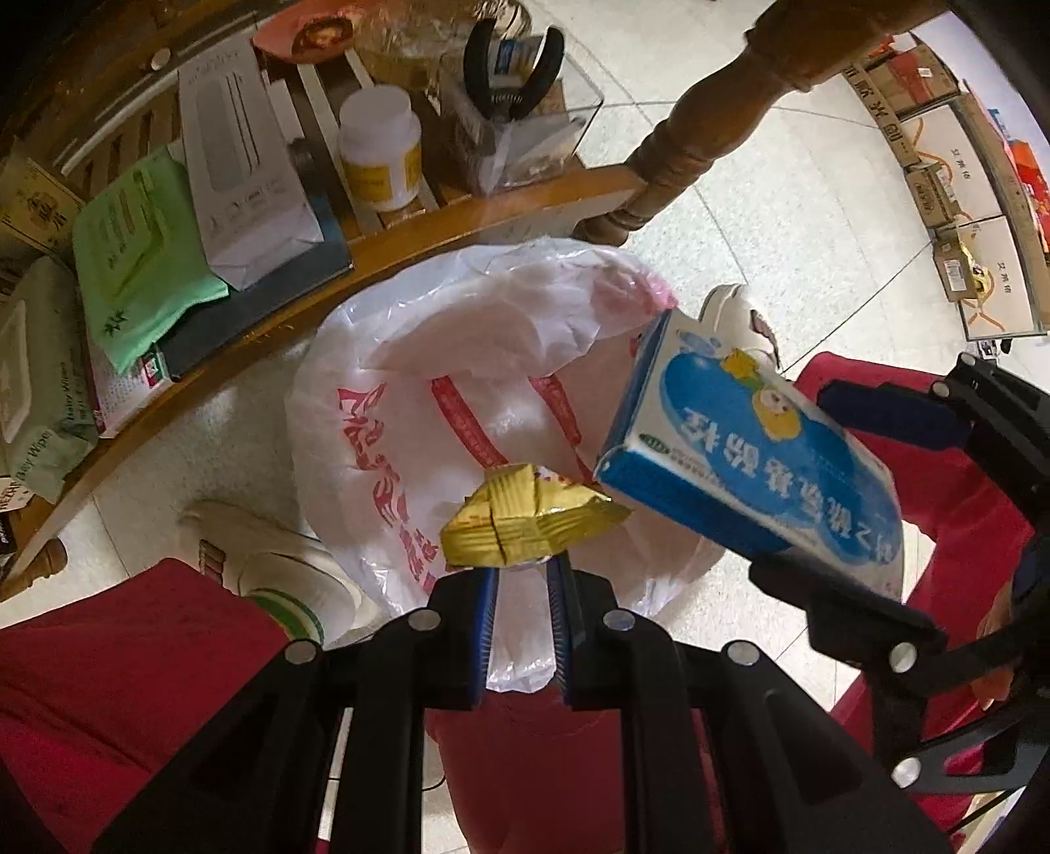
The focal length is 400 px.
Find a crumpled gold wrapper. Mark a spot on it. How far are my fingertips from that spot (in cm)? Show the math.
Where the fingertips would meet: at (521, 547), depth ≈ 13.1 cm
Crumpled gold wrapper: at (525, 521), depth ≈ 8.2 cm
Forward = object depth - fingertip depth = 8.2 - 13.1 = -4.9 cm
Right of the fingertips ≈ 0.1 cm
Down from the fingertips ≈ -1.8 cm
Total distance = sqrt(forward^2 + right^2 + down^2) = sqrt((-4.9)^2 + 0.1^2 + (-1.8)^2) = 5.2 cm
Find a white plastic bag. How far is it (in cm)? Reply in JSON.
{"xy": [420, 408], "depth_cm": 34.9}
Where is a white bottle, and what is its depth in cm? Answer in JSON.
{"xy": [380, 148], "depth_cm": 16.1}
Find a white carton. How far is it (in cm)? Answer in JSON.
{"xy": [242, 157], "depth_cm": 14.4}
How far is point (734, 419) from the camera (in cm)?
9.0
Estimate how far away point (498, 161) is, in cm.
20.8
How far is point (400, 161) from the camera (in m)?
0.18
